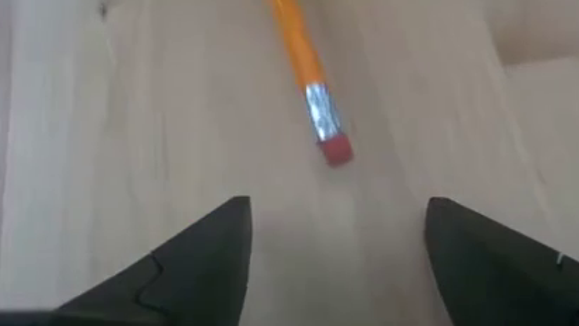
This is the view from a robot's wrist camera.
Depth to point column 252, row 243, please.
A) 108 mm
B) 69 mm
A)
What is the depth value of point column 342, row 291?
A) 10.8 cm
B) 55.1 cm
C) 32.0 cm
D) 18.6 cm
A)
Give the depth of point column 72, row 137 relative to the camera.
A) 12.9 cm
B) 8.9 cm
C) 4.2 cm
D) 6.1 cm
A)
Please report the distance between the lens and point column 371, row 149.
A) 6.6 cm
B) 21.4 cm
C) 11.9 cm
C)
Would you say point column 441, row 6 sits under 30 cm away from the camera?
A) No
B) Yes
B)
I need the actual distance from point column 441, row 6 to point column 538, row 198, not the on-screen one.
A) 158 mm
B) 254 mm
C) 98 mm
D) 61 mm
D)
